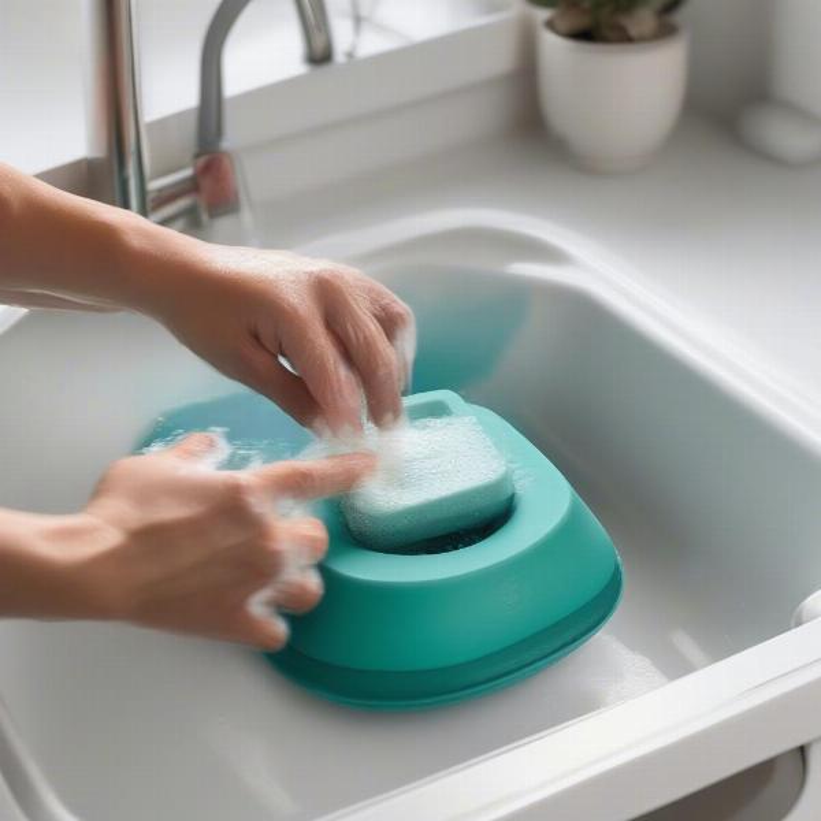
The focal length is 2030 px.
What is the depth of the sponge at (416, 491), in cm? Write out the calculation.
Opposite edges: (339, 501), (514, 500)
Actual size ≈ 9.6 cm
Size in the image = √((514 - 339)² + (501 - 500)²) = 175 px
Distance from the camera = focal length × actual size / size in the image = 2030 × 9.6 / 175 = 111.4 cm
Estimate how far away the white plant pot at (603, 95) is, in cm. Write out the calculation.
Opposite edges: (542, 20), (639, 166)
Actual size ≈ 12.2 cm
Size in the image = √((639 - 542)² + (166 - 20)²) = 175 px
Distance from the camera = focal length × actual size / size in the image = 2030 × 12.2 / 175 = 141.5 cm
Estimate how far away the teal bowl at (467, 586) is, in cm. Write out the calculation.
Opposite edges: (516, 428), (312, 690)
Actual size ≈ 18.1 cm
Size in the image = √((516 - 312)² + (690 - 428)²) = 332 px
Distance from the camera = focal length × actual size / size in the image = 2030 × 18.1 / 332 = 110.7 cm
